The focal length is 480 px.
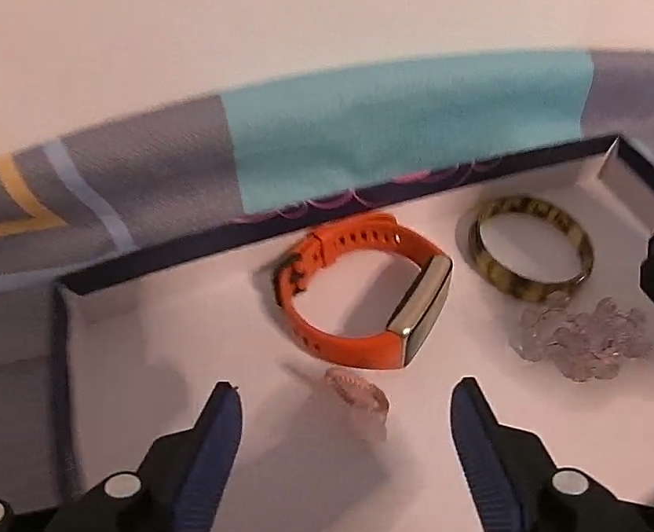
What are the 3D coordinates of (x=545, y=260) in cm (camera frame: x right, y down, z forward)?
(10.2, -0.3, 20.9)

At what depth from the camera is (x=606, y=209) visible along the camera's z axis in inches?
9.22

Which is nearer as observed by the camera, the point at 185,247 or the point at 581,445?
the point at 581,445

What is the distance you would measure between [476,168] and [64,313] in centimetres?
18.9

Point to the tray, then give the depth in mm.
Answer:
[67,374], 154 mm

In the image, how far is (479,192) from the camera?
0.223m

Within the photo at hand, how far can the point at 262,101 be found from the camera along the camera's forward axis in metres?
0.233

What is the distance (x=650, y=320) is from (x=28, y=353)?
28.0 centimetres

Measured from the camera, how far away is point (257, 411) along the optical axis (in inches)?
6.51

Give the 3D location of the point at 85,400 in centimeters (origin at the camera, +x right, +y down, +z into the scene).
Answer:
(-9.0, 4.9, 15.8)

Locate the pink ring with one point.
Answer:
[358, 394]

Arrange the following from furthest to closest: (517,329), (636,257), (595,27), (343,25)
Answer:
(595,27), (343,25), (636,257), (517,329)

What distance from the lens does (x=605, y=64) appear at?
28.8 cm

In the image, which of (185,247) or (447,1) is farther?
(447,1)

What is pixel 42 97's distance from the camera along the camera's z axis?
7.83 inches

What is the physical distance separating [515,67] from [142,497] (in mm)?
299

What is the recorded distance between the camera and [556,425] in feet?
0.518

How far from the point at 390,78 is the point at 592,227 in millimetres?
135

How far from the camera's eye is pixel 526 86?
27.4 centimetres
